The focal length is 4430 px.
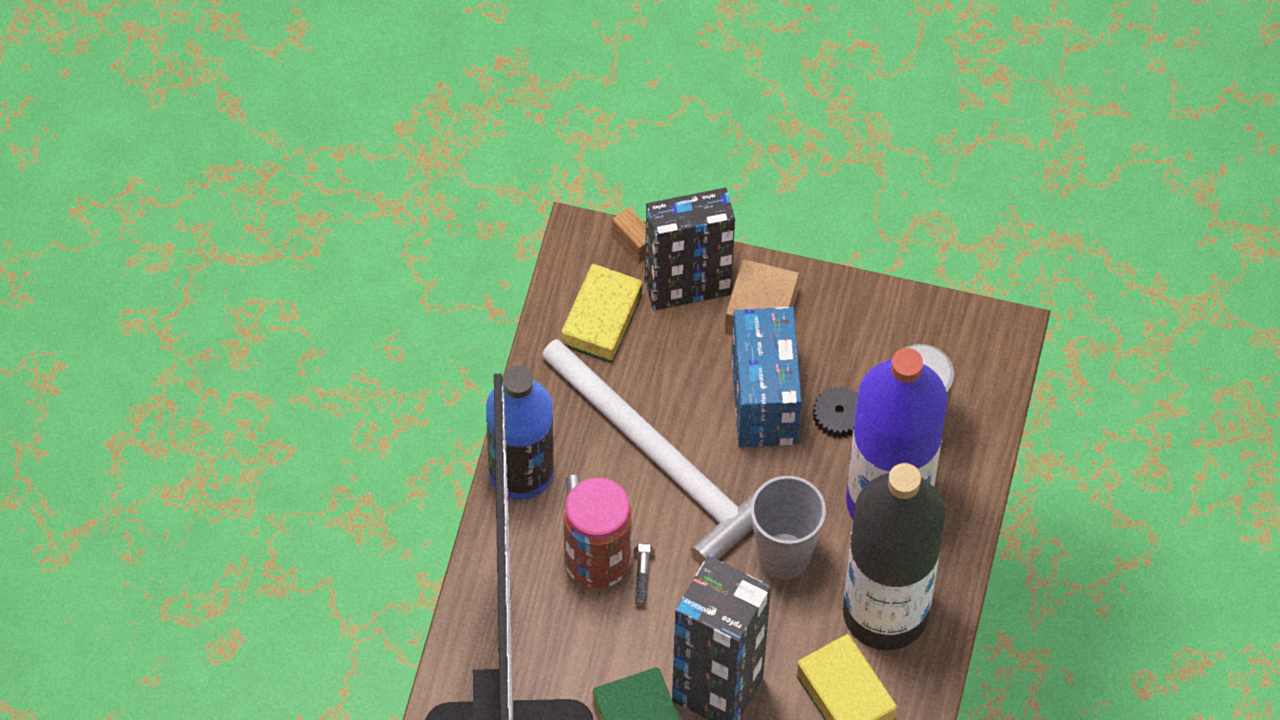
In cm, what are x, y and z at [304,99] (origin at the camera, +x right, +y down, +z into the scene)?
(-42.0, -32.6, 554.0)

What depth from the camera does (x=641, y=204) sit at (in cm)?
547.5

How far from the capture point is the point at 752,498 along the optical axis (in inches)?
178.06

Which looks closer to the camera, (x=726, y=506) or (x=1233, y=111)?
(x=726, y=506)

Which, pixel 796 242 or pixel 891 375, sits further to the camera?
pixel 796 242

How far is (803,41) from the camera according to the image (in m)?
5.585

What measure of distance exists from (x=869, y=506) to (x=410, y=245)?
4.318 ft

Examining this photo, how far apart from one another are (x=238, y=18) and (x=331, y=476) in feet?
2.154

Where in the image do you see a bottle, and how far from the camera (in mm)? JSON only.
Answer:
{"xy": [896, 421], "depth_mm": 4313}

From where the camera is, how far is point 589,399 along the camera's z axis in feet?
15.040

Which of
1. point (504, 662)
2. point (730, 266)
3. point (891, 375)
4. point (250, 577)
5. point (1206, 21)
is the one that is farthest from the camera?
point (1206, 21)

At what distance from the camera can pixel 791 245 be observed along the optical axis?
5450 mm

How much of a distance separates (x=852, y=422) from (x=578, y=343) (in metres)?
0.297

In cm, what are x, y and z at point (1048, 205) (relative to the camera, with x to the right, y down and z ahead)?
(50.6, -19.1, 547.9)

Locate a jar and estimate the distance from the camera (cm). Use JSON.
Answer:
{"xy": [597, 533], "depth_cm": 438.7}

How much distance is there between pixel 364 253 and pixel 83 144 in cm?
38.6

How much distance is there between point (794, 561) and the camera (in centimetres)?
445.9

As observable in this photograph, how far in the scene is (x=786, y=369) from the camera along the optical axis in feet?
14.786

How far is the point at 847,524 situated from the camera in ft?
14.885
